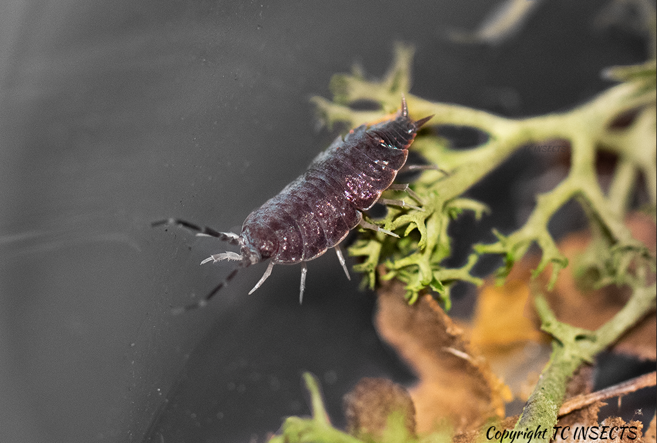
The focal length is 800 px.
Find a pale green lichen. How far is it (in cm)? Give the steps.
Position in the image: (486, 158)
Opposite edges: (360, 237), (654, 164)
Apparent size = sqrt((654 - 360)**2 + (237 - 164)**2) = 303 px
Actual size ~ 1.8 cm
Distance from the camera = focal length * actual size / apparent size = 800 * 1.8 / 303 = 4.8 cm
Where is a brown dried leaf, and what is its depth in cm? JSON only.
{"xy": [439, 363], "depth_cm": 4.4}
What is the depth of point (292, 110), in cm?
4.8
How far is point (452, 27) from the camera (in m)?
0.057
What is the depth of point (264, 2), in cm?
4.4
